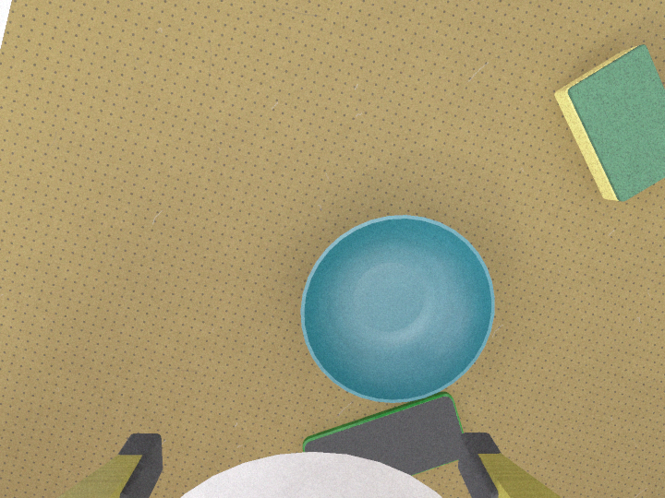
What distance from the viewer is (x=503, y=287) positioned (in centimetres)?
47.1

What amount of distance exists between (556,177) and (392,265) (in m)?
0.17

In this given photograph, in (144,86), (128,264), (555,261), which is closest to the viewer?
(144,86)

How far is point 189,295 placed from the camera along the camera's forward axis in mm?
450

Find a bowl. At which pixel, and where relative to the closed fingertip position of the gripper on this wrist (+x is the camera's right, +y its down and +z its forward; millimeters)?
(397, 309), offset (68, 1, 328)

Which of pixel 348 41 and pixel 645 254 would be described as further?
pixel 645 254

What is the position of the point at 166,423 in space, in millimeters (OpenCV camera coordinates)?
(-162, 171, 473)

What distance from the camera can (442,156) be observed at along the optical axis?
0.44 m

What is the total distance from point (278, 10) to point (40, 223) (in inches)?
10.99

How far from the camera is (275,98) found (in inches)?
16.62

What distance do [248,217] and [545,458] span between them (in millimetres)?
398

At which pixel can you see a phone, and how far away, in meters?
(399, 435), 0.484 meters

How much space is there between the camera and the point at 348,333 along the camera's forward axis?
459 millimetres

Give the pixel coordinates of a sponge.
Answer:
(619, 122)

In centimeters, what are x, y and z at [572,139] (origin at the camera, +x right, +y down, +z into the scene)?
(22.2, -10.1, 44.8)

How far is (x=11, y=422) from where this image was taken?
0.46m

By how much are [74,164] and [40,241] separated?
76mm

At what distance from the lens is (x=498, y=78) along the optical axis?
43.3 cm

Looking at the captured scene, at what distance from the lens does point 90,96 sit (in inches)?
16.19

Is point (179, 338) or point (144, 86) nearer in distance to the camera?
point (144, 86)
